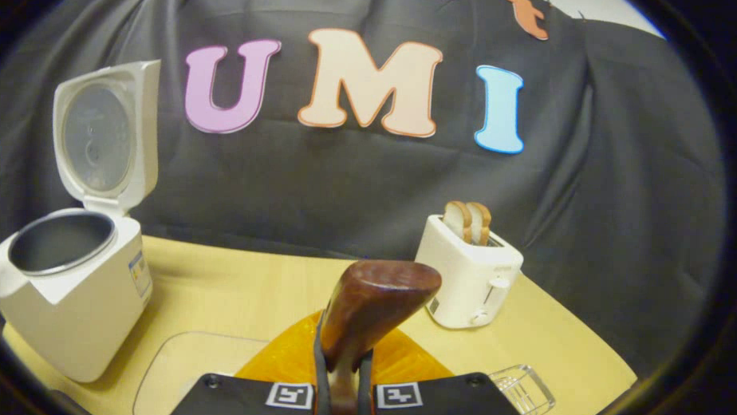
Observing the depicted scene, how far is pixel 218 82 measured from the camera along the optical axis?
1.714ft

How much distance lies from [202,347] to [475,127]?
2.652 ft

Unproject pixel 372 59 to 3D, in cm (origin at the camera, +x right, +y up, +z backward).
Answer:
(2.0, 42.9, -55.5)

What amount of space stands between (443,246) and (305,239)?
38.3 centimetres

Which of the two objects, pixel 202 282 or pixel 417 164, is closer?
pixel 202 282

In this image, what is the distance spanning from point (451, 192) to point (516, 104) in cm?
38.9

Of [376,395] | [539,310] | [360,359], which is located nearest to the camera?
[376,395]

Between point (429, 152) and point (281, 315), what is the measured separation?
0.548 meters

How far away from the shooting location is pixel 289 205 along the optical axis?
2.074 ft

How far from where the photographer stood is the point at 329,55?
0.526 metres

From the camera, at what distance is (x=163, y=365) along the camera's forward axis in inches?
6.89

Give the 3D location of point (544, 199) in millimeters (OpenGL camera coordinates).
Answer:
(576, 30, -693)

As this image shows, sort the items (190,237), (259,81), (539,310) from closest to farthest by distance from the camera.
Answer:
(539,310) → (259,81) → (190,237)

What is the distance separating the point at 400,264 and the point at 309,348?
60 millimetres

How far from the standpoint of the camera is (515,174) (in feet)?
2.182

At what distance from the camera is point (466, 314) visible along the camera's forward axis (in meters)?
0.354

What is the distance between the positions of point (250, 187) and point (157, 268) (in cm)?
33.1

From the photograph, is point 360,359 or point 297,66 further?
point 297,66

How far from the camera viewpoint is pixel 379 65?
1.847 feet

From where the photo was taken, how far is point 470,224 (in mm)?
407

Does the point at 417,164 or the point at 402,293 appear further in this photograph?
the point at 417,164

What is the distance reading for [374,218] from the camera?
0.672 m

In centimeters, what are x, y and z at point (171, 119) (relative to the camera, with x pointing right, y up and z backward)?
(-52.1, 27.5, -49.9)
